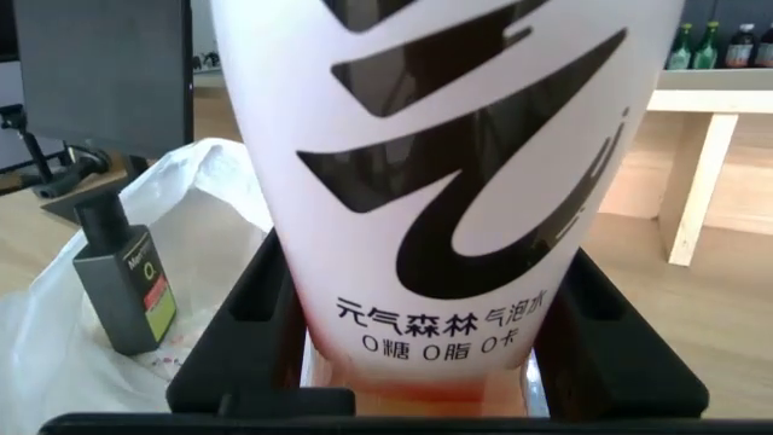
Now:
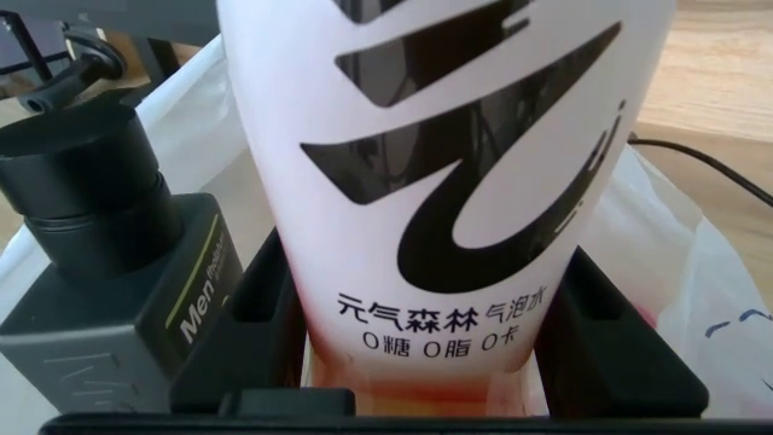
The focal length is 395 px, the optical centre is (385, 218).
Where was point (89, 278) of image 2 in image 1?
[94, 246]
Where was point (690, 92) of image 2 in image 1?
hidden
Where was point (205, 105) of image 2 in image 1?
[146, 189]
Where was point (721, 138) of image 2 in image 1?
hidden
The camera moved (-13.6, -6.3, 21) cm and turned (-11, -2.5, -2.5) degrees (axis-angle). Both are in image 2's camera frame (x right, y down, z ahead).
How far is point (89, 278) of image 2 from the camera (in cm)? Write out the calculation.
Match in image 1: (94, 246)
Lens distortion: small
Corrected for the turn = (94, 246) rotated by (11, 2.5, 2.5) degrees = (118, 158)
Parallax in y = 158 - 278 = -120 px
Pixels from centre = 158 - 218 = -60 px
Depth = (focal length * move down - pixels from centre * move ahead) / parallax = (395 * (-6.3) - (-60) * 21) / (-120) = (-2488.5 - (-1260)) / (-120) = -1228.5 / (-120) = 10.2 cm
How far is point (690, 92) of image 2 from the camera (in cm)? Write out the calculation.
Match in image 1: hidden, so can't triangulate
Depth: about 34.0 cm
